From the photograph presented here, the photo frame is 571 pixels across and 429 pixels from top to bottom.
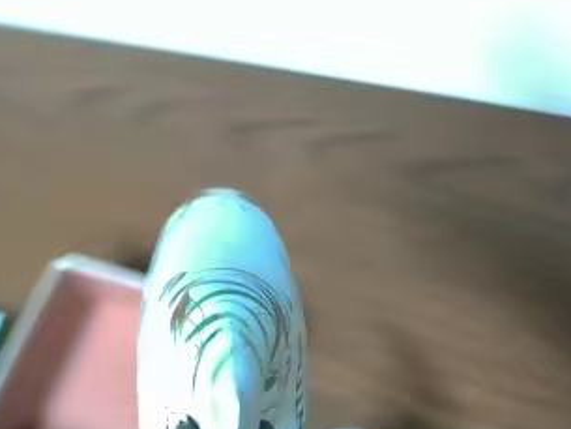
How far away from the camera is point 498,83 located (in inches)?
25.84

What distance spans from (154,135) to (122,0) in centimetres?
17.6

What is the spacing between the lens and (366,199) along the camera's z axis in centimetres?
62.1

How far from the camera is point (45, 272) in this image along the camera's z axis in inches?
23.90

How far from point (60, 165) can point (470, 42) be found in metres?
0.454

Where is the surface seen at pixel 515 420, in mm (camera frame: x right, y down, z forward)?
(186, 168, 505)

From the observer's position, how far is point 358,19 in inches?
25.35

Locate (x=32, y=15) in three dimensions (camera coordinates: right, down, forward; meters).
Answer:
(-0.339, -0.266, 0.795)

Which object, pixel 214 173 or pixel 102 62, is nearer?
pixel 214 173

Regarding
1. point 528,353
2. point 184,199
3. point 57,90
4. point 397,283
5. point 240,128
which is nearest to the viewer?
point 528,353

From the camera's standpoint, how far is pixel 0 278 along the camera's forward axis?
60.7cm

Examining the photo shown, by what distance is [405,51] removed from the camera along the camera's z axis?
658mm

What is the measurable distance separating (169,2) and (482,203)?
0.408 metres

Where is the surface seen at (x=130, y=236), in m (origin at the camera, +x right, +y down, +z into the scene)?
(-0.163, 0.023, 0.620)

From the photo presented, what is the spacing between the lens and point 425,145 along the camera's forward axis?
0.647m

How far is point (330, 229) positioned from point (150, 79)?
29.8cm

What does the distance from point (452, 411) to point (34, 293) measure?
16.20 inches

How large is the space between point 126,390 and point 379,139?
36.0 cm

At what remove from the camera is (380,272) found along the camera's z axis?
0.580 meters

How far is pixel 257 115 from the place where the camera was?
2.252ft

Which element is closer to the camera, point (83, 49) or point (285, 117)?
point (285, 117)

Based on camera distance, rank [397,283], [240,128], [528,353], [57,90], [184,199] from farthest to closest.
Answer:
[57,90], [240,128], [184,199], [397,283], [528,353]

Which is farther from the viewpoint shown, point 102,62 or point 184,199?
point 102,62
